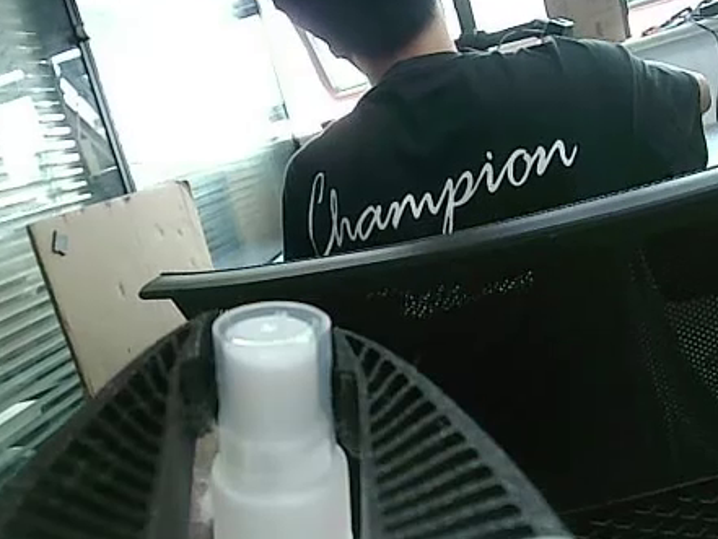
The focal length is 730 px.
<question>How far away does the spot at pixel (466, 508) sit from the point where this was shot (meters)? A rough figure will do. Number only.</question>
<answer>0.09</answer>
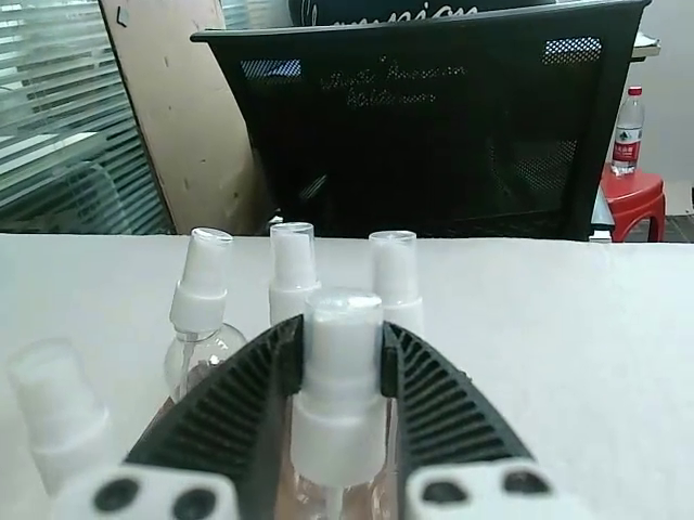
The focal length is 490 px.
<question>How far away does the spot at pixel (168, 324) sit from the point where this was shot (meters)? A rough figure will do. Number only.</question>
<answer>0.42</answer>
